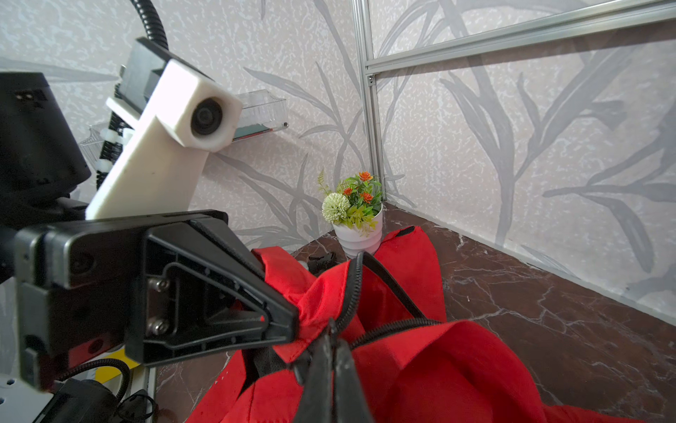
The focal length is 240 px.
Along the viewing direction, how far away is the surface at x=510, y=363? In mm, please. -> 111 mm.
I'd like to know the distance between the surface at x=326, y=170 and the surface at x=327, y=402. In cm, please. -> 70.1 cm.
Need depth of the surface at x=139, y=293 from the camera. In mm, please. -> 111 mm.
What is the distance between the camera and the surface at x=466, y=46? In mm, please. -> 440 mm.
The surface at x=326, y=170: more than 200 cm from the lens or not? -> No.
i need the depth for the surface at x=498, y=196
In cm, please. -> 52.9 cm.
